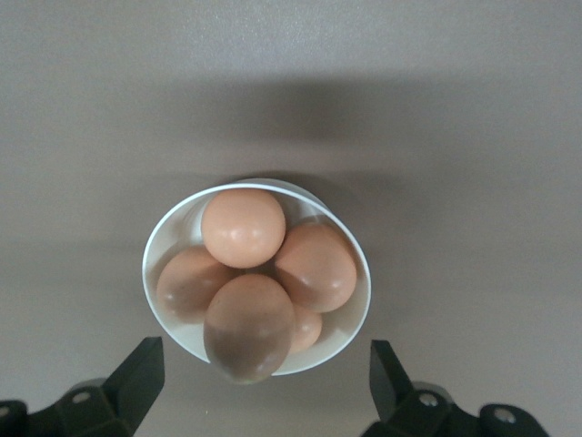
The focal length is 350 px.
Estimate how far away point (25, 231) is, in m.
0.23
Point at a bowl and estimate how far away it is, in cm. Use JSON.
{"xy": [176, 232], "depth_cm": 19.2}
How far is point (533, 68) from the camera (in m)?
0.17
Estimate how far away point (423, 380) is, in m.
0.26
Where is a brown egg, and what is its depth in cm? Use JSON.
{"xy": [249, 320], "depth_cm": 15.7}
